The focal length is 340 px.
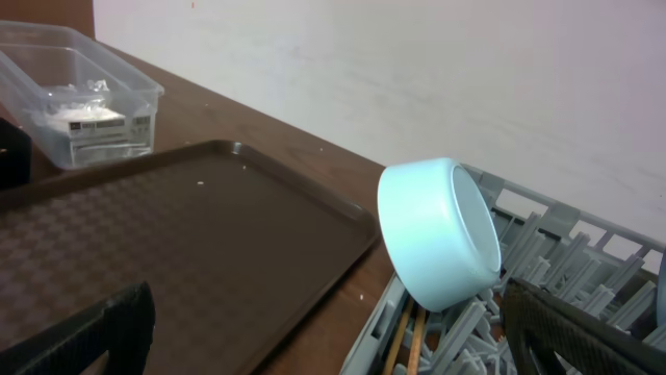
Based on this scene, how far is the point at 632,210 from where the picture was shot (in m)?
0.492

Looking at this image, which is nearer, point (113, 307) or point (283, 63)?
point (113, 307)

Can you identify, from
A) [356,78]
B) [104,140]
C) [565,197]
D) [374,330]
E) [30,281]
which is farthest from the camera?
[356,78]

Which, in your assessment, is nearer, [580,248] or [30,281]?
[30,281]

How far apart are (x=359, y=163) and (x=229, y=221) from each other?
30.6 cm

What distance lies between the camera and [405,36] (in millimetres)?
557

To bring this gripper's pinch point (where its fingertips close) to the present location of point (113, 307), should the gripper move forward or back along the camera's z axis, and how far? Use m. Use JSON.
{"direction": "back", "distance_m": 0.021}

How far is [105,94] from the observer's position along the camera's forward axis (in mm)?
375

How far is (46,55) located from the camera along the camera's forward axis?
557mm

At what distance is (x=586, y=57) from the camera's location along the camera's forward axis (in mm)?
461

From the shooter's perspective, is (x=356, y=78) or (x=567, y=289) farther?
(x=356, y=78)

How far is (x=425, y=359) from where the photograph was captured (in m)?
0.277

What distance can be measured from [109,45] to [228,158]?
2.172ft

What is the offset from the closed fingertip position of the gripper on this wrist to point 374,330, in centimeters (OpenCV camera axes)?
(2.5, 4.7, 9.5)

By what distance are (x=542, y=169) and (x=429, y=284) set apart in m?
0.420

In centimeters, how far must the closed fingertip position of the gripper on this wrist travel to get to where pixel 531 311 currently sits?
5.1

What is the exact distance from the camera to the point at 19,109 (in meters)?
0.428

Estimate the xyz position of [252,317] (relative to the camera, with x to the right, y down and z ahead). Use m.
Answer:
(-0.067, 0.113, 0.290)

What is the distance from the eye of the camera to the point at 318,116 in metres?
0.676

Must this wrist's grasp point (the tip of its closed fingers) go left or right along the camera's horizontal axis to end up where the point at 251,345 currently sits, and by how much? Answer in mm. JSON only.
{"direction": "left", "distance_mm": 62}

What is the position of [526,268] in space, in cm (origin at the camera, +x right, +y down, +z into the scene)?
(25.4, 10.6, 43.4)

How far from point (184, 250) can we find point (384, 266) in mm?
218

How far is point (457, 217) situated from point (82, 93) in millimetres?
396

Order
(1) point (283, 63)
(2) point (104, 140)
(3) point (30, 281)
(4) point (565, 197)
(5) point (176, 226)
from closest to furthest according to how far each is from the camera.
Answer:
(3) point (30, 281), (5) point (176, 226), (2) point (104, 140), (4) point (565, 197), (1) point (283, 63)

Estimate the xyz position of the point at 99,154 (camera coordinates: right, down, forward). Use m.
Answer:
(-0.281, -0.038, 0.408)

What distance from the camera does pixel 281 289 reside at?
0.324 m

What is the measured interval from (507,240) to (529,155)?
0.156m
